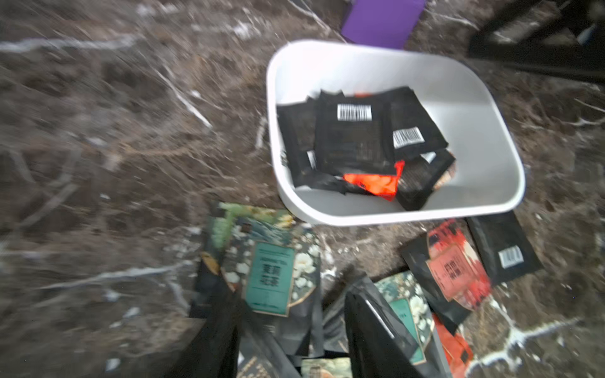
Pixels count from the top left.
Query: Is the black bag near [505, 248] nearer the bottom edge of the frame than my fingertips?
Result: No.
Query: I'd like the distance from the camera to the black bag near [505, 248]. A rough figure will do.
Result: Along the camera's viewing axis, the black bag near [505, 248] is 10 inches out.
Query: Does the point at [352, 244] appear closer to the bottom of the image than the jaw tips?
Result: No.
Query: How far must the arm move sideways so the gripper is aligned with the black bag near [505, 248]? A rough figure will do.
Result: To be in line with the black bag near [505, 248], the fingertips should slide 10 inches to the right.
